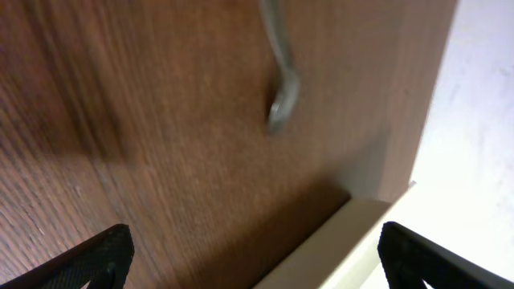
What left-right and up-down translation of the end effector aligns it with the thin metal utensil located at [286, 99], leaving depth alone in millimeters? Count right and down as positive. [17, -31]
How far ahead of the fingertips is the thin metal utensil located at [286, 99], measured along the gripper's pointing direction in millimeters? 72
